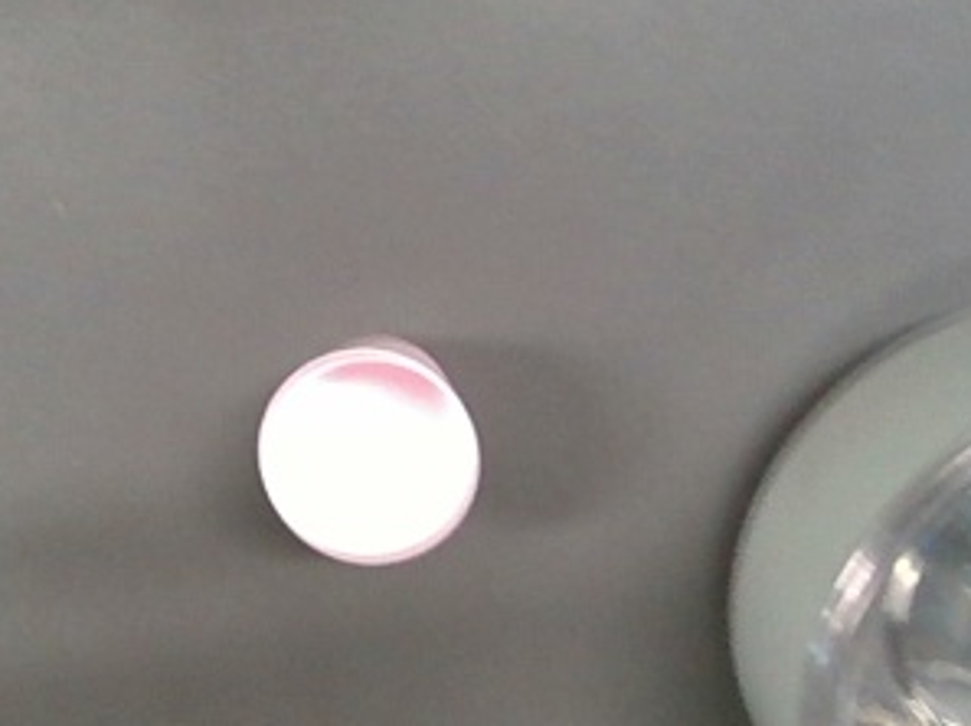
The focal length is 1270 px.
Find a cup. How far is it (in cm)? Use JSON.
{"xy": [367, 459], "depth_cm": 45.0}
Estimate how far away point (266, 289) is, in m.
0.518
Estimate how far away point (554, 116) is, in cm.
49.3
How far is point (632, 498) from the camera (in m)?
0.530
